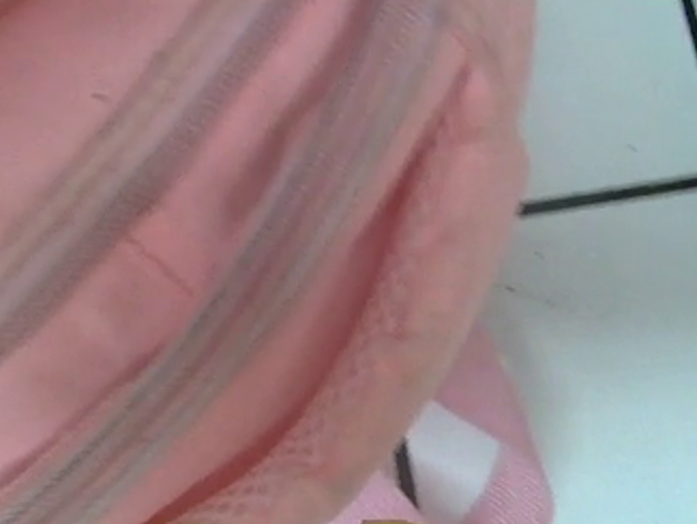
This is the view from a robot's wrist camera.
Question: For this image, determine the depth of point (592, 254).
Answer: 225 millimeters

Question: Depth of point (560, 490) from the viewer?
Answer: 213 millimeters

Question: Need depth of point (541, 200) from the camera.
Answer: 227 millimeters

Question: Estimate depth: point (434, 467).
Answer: 212 millimeters

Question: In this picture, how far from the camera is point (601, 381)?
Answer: 219 millimeters

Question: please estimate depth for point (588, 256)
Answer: 225 millimeters

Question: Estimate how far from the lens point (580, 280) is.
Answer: 224 millimeters

